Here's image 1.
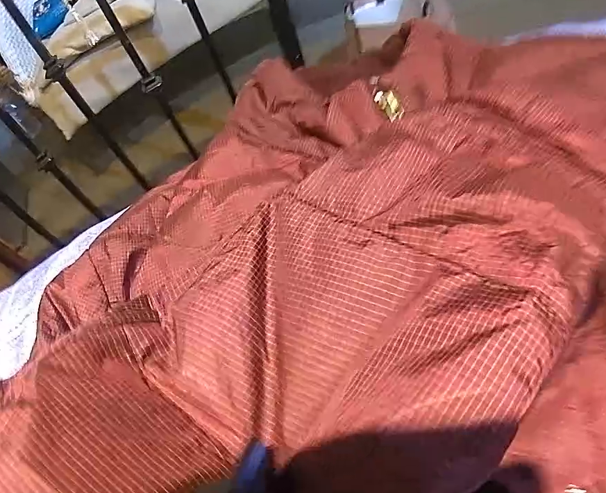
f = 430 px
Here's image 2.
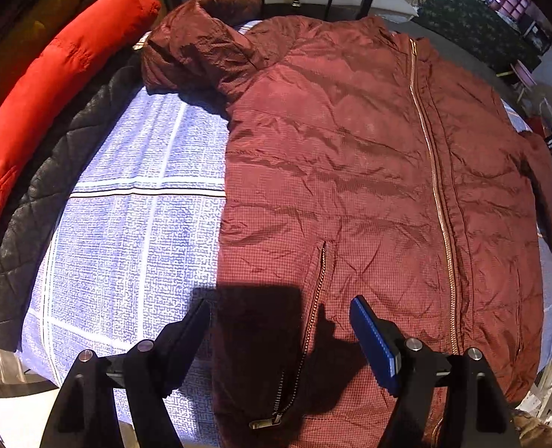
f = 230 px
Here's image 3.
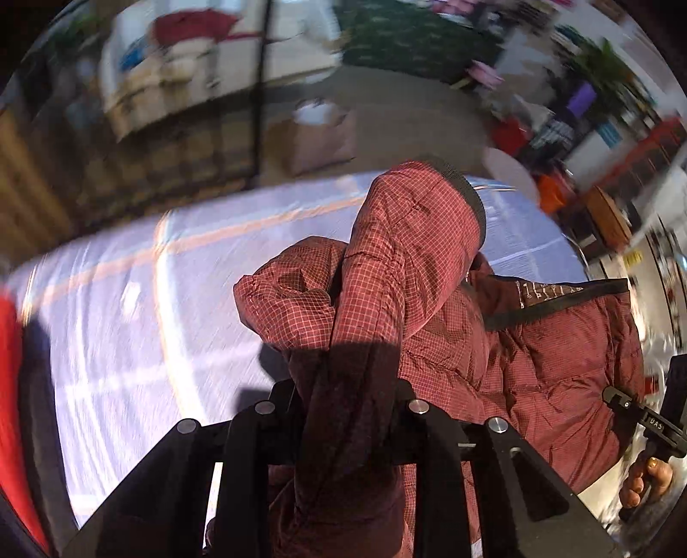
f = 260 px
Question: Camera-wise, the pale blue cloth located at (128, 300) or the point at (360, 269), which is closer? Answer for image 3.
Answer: point at (360, 269)

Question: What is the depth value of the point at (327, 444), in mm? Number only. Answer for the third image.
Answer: 65

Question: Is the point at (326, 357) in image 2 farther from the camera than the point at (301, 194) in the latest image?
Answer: nope

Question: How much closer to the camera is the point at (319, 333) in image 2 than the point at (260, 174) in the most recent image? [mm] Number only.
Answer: 784

